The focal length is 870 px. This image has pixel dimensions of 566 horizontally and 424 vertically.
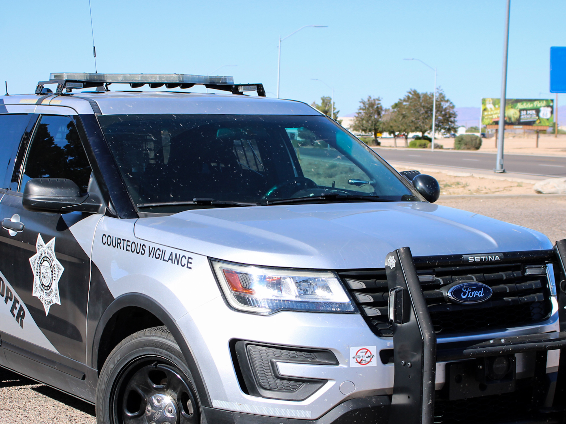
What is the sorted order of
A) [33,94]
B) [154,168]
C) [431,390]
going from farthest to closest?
[33,94] > [154,168] > [431,390]

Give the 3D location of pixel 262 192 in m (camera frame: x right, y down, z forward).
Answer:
(-0.11, -0.10, 4.58)

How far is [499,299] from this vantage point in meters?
3.79

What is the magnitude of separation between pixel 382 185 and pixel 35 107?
2.08 meters

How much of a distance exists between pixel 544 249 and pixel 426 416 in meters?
1.10

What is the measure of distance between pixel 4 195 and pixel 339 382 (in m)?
2.55

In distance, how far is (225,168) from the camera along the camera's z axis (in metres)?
4.62

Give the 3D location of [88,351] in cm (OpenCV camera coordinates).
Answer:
(-97, 70, 425)

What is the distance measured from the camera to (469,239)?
3867 millimetres

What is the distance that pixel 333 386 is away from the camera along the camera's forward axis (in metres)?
3.41

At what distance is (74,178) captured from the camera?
14.9 feet

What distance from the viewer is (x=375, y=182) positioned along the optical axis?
5.05 metres

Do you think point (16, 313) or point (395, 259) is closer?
point (395, 259)

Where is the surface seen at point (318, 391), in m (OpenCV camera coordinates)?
(0.14, 0.71, 3.42)

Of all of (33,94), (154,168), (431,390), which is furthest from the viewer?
(33,94)

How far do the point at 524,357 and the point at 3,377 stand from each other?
12.8ft

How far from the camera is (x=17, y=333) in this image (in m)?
4.83

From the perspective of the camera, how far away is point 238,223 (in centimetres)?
392

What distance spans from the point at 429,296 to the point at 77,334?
1.81m

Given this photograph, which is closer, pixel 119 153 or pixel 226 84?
pixel 119 153

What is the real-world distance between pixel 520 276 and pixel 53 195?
7.29 feet

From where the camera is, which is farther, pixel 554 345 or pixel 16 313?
pixel 16 313

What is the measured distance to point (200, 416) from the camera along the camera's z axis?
3704 mm
